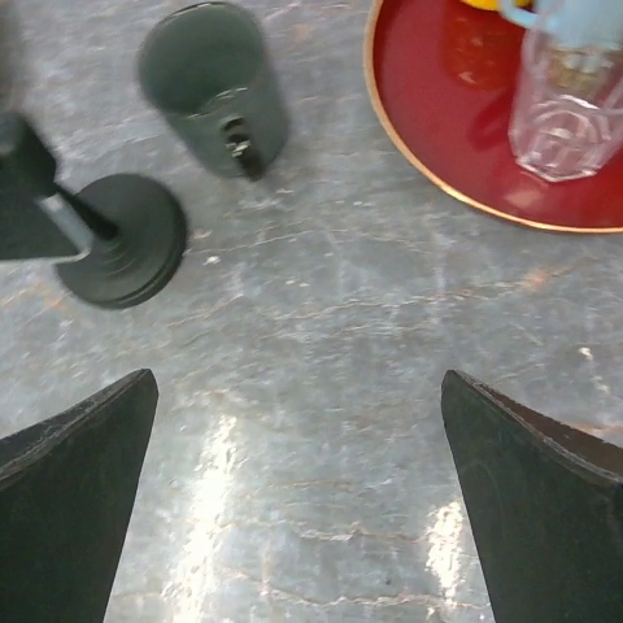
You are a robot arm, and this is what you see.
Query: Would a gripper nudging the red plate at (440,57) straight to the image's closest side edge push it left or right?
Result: Right
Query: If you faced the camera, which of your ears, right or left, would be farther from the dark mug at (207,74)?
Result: Left
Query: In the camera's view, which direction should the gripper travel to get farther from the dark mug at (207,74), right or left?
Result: Right
